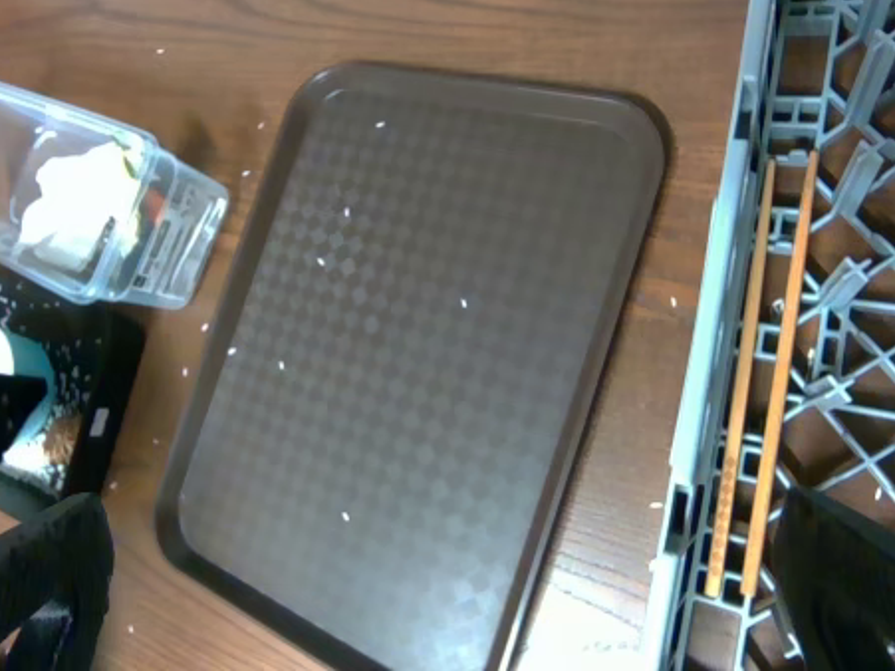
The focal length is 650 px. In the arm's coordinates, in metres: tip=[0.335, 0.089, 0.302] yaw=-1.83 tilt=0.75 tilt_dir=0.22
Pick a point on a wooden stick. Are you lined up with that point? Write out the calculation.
Wooden stick: at (808, 183)
Spot straight below the gripper: (661, 480)
Gap right in the picture ≈ 0.089 m
Gap up in the picture ≈ 0.159 m
Picture right, in the arm's axes = (cos(yaw), sin(yaw)) = (cos(-1.83), sin(-1.83)) = (-0.256, -0.967)
Picture up, in the arm's axes = (-sin(yaw), cos(yaw)) = (0.967, -0.256)
Move = gap right · picture right + gap up · picture up = 0.089 · (-0.256, -0.967) + 0.159 · (0.967, -0.256) = (0.131, -0.127) m
Target = tip + move = (0.335, 0.089) + (0.131, -0.127) = (0.466, -0.038) m
Distance to move = √(0.131² + (-0.127)²) = 0.182 m
Lined up (within 0.02 m)? 0.182 ≥ 0.02, so no
